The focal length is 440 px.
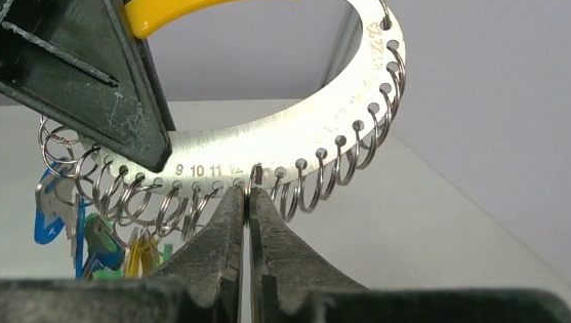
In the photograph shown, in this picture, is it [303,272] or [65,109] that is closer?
[303,272]

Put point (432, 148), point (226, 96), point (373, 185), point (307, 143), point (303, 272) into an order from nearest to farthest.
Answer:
1. point (303, 272)
2. point (307, 143)
3. point (373, 185)
4. point (432, 148)
5. point (226, 96)

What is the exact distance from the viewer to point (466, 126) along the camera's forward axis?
695 millimetres

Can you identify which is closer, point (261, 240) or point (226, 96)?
point (261, 240)

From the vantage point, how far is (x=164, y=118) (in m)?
0.173

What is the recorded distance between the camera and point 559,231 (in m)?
0.602

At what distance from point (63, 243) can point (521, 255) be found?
0.580m

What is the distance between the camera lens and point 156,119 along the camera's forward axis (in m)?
0.162

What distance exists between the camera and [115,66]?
0.538 feet

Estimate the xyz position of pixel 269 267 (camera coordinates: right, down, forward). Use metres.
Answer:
(-0.003, 0.020, 0.084)

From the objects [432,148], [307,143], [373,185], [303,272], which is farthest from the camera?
[432,148]

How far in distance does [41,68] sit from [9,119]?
0.468 m

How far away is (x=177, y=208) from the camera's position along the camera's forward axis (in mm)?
165

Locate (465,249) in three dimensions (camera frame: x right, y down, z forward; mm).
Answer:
(239, 117, 611)

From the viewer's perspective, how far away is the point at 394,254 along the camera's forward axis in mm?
561

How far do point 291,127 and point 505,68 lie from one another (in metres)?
0.584

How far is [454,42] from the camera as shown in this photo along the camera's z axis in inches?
27.62

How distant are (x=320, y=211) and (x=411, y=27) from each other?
382 mm

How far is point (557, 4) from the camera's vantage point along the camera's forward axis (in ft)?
1.906

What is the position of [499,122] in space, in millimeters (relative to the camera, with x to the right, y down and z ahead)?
(306, -57, 654)

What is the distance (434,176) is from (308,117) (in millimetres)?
629

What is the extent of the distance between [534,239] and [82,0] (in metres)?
0.646

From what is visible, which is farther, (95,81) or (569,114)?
(569,114)
